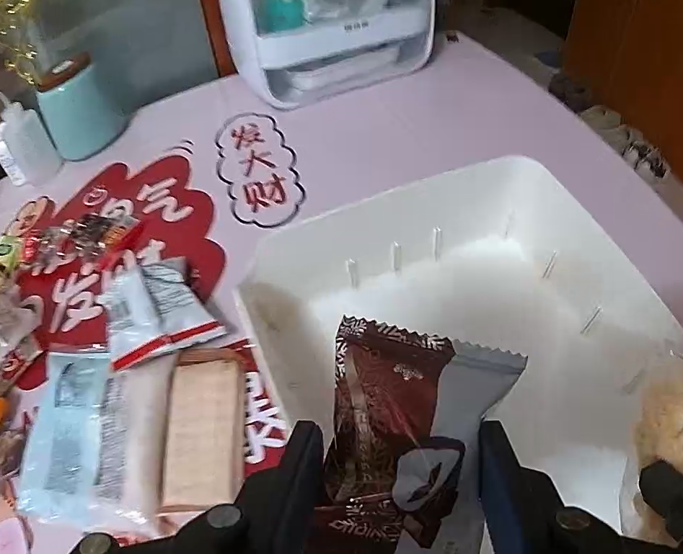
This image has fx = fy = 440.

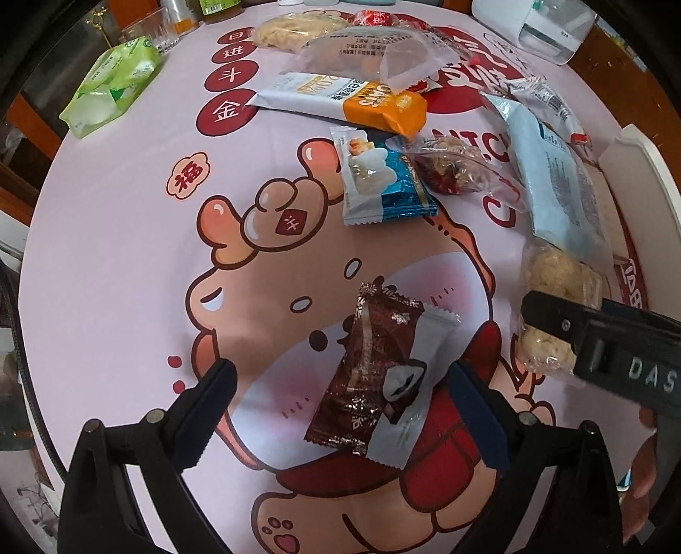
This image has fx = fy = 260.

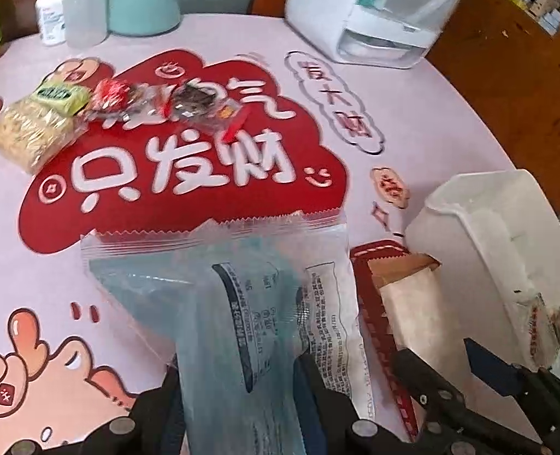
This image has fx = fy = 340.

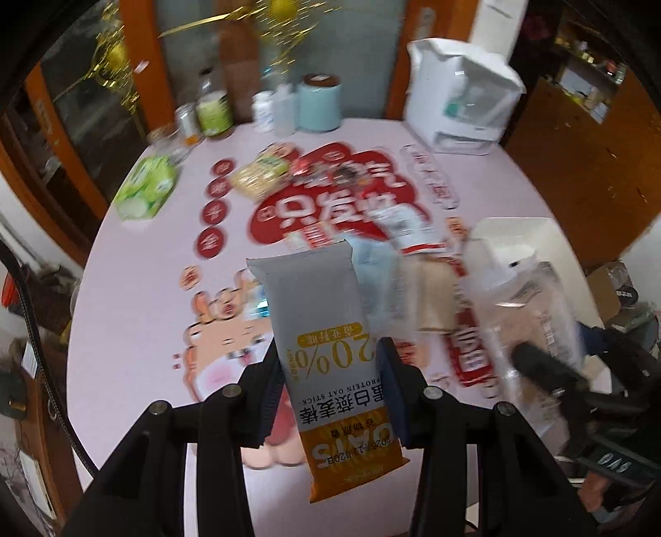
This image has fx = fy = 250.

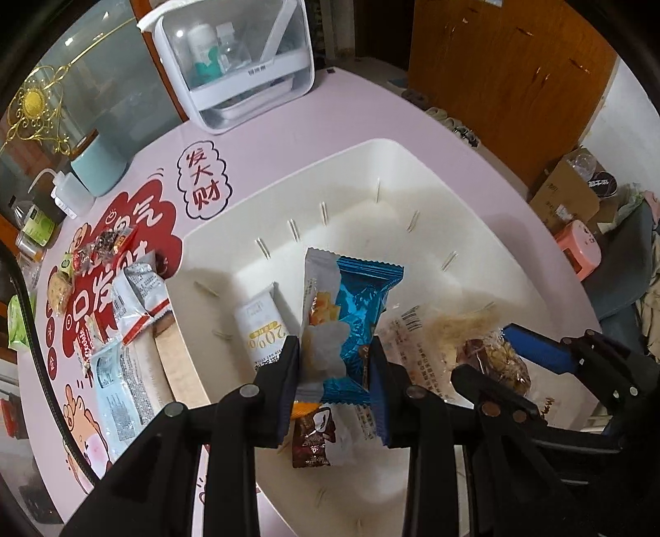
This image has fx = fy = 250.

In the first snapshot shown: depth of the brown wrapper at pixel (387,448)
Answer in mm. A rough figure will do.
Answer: 110 millimeters
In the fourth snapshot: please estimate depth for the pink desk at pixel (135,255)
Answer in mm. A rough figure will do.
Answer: 361 millimeters
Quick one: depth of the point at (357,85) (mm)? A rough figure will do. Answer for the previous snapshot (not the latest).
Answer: 550 millimeters
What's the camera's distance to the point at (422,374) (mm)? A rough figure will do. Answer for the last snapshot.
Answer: 168 millimeters
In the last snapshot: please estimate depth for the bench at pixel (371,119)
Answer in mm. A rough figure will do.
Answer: 372 millimeters
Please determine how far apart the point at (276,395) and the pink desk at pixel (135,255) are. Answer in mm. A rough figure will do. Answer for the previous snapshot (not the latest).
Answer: 435 millimeters
